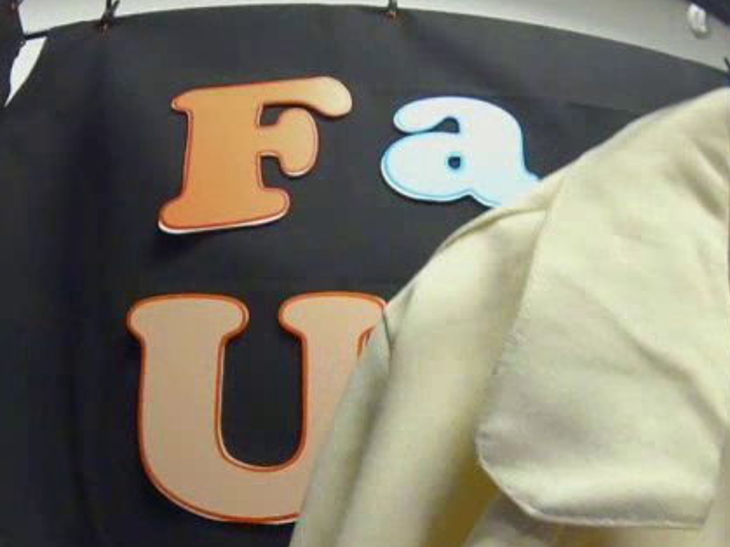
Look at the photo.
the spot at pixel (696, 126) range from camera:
15.0 centimeters
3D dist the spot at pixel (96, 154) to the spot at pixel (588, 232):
83.2 centimeters
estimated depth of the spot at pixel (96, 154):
78.4 centimeters
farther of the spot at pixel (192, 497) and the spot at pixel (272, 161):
the spot at pixel (272, 161)
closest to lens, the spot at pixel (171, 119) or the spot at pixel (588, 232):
the spot at pixel (588, 232)
